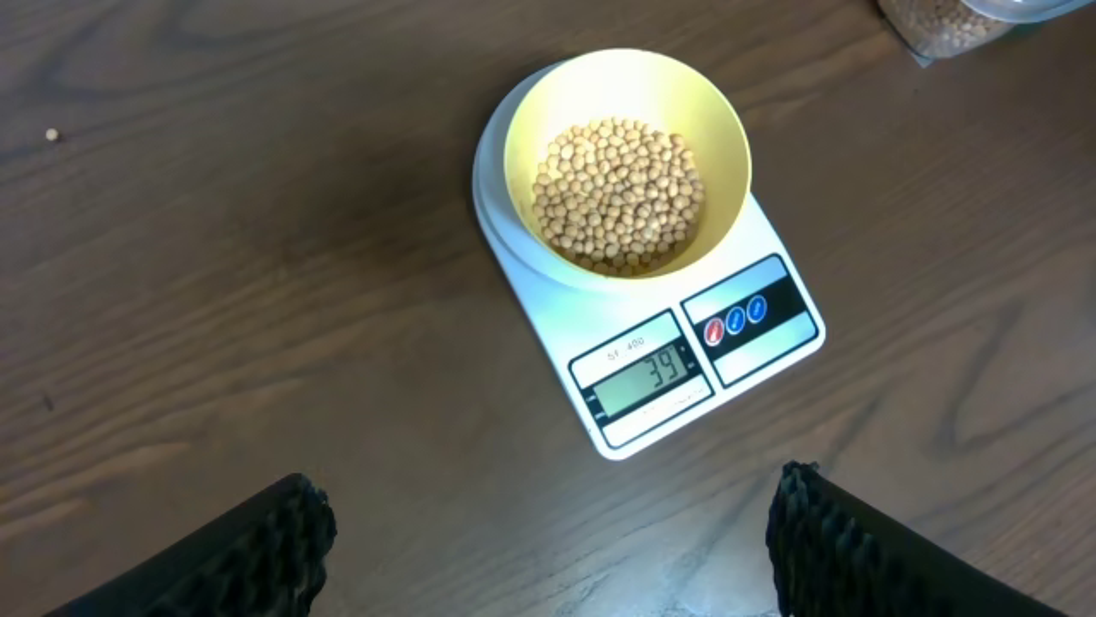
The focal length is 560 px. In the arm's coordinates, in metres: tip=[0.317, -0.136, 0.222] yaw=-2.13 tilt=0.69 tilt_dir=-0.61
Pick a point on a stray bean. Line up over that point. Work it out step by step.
Stray bean: at (52, 134)
Going straight down, the gripper lands at: (532, 460)
Error right in the picture ≈ -0.303 m
Error up in the picture ≈ 0.194 m
Picture right, in the arm's axes = (cos(yaw), sin(yaw)) = (cos(-2.13), sin(-2.13)) = (-0.531, -0.848)
Picture up, in the arm's axes = (-sin(yaw), cos(yaw)) = (0.848, -0.531)
Move = error right × picture right + error up × picture up = -0.303 × (-0.531, -0.848) + 0.194 × (0.848, -0.531) = (0.325, 0.154) m
Target = tip + move = (0.317, -0.136) + (0.325, 0.154) = (0.642, 0.018) m
Distance to move = √(0.325² + 0.154²) = 0.360 m
Lined up already (within 0.02 m)? 0.360 ≥ 0.02, so no
